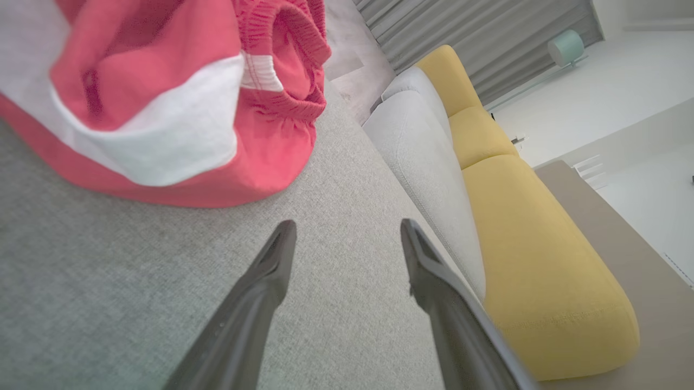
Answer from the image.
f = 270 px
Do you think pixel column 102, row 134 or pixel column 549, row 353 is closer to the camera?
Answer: pixel column 102, row 134
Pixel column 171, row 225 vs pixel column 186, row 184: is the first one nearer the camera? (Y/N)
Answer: N
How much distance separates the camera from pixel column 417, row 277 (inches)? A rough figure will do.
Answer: 3
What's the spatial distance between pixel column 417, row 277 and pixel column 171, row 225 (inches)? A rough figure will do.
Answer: 5
